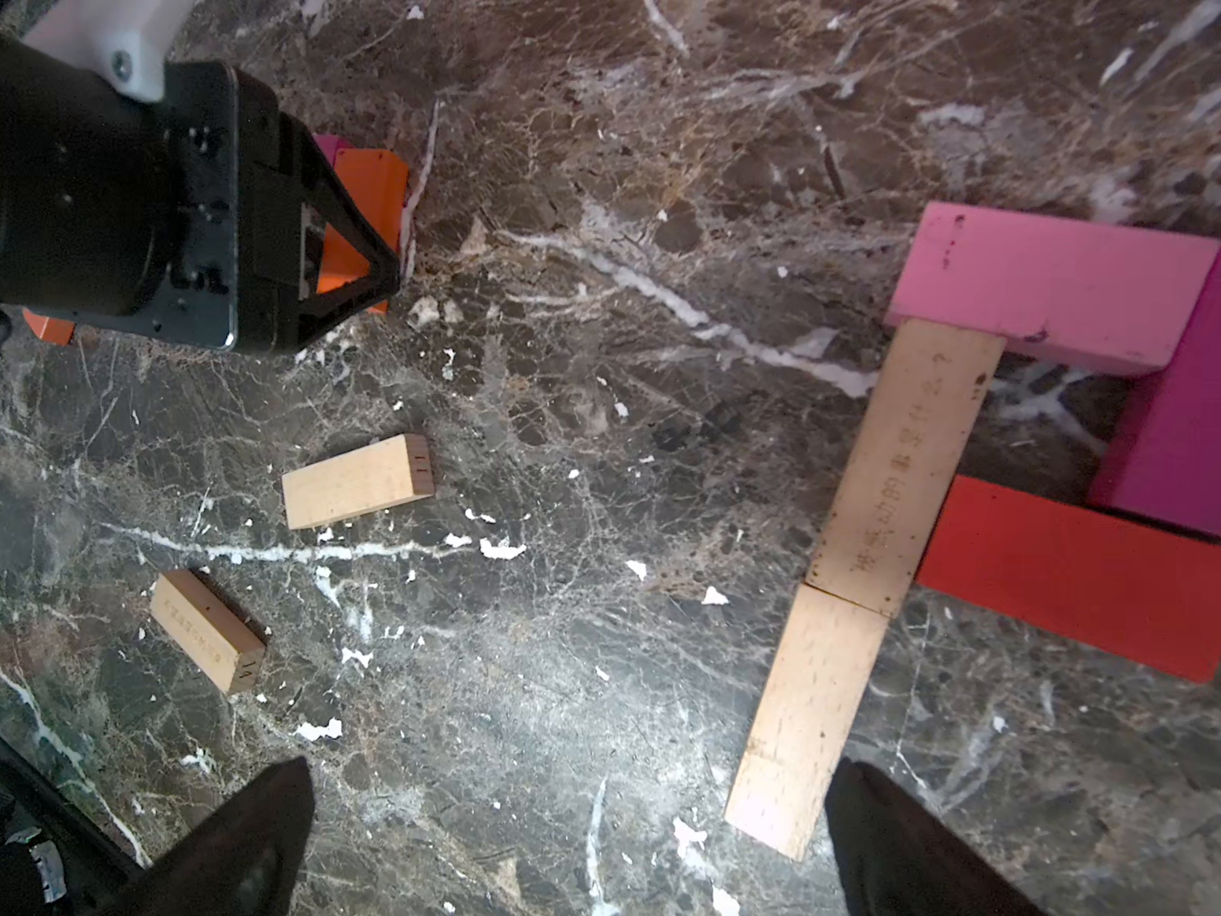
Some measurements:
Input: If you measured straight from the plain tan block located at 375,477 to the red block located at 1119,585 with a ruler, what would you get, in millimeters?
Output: 237
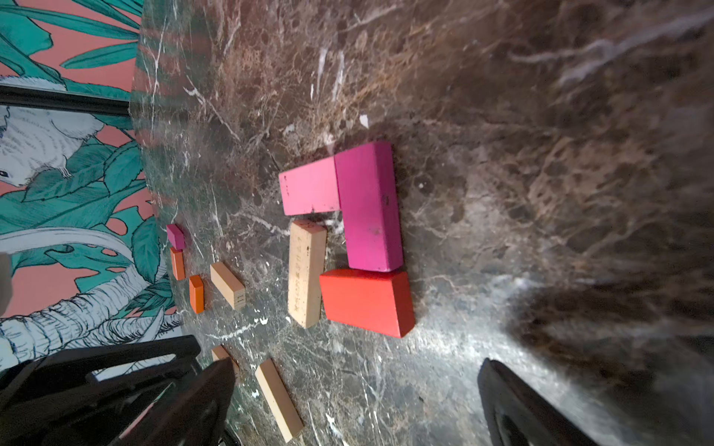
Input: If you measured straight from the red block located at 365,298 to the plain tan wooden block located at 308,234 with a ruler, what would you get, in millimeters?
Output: 56
